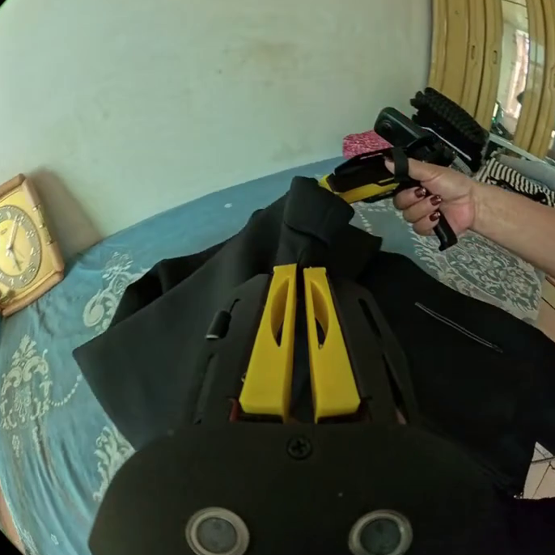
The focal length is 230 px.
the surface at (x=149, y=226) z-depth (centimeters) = 78
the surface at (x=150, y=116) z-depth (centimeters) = 62
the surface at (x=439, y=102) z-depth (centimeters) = 79
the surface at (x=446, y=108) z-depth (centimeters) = 78
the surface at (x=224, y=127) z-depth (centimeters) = 79
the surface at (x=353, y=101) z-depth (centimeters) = 98
